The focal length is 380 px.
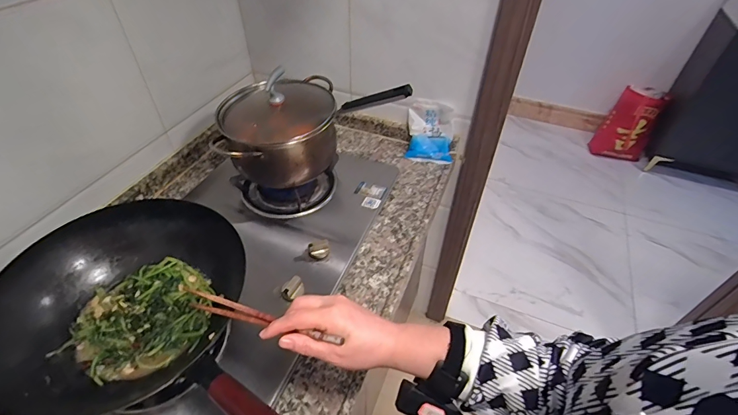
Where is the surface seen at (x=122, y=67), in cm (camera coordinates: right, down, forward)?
(-47.9, -27.2, 73.8)

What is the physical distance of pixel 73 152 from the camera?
2.362ft

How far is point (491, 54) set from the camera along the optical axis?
2.748 feet

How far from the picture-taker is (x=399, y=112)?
40.04 inches

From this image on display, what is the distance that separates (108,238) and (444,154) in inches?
29.30

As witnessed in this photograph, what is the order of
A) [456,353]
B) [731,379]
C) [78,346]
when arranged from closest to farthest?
[731,379]
[456,353]
[78,346]

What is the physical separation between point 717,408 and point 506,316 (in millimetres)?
1620

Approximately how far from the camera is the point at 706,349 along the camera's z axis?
0.199 m

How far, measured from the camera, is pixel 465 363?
0.395 m

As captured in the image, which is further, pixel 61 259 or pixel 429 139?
pixel 429 139

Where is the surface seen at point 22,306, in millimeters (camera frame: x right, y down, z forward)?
(-451, 129, 494)

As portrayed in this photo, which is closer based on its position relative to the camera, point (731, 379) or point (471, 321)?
point (731, 379)

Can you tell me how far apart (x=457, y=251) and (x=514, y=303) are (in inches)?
23.66

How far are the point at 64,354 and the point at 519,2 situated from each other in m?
0.938

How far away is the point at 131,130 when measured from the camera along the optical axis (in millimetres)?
786

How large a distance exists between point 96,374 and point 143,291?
0.121 metres

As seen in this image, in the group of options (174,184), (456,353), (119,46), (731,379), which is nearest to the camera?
(731,379)

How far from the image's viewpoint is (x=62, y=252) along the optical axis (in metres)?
0.553

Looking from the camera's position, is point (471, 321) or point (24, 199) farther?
point (471, 321)

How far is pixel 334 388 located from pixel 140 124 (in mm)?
663

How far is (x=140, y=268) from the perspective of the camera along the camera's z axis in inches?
23.89

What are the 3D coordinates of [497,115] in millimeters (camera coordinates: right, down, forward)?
(316, -225, 932)

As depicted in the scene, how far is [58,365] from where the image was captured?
0.496m
